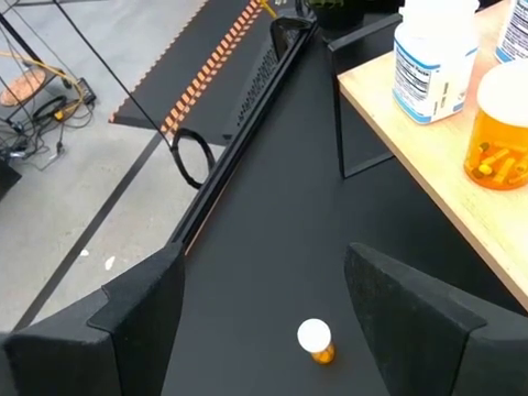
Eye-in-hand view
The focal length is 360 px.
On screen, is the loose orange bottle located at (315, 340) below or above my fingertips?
Below

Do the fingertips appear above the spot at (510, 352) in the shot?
Yes

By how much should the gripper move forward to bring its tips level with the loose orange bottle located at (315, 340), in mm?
About 136 mm

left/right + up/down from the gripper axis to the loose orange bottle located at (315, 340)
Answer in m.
Right: 0.054 m and down: 0.150 m

